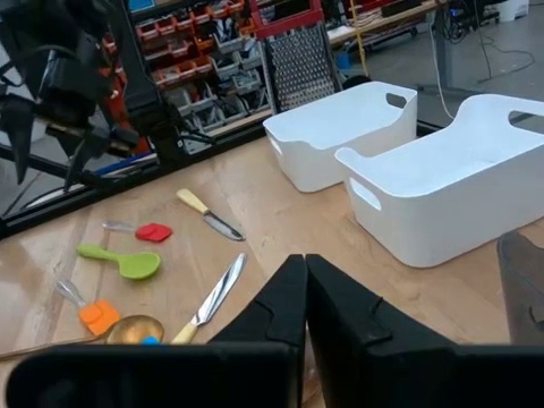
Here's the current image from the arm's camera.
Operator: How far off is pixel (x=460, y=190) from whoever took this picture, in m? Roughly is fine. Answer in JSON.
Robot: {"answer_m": 0.28}
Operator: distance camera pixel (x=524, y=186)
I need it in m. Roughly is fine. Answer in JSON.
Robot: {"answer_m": 0.30}
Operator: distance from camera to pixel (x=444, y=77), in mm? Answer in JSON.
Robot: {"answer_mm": 3068}
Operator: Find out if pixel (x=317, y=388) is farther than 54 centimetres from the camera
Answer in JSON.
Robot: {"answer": false}
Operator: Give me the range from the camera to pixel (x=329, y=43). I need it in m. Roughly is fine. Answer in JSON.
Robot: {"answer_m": 0.61}
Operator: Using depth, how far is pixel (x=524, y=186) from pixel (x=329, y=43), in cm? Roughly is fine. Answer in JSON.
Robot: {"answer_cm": 41}
